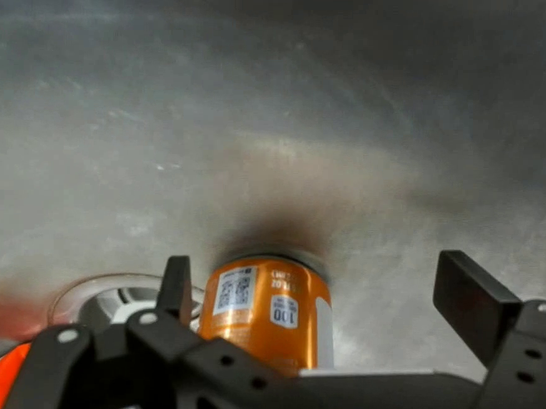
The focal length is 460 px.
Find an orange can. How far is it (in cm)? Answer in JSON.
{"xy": [270, 312], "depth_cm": 17.2}
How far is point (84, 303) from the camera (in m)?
0.250
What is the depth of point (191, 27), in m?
0.130
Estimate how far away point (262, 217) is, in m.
0.182
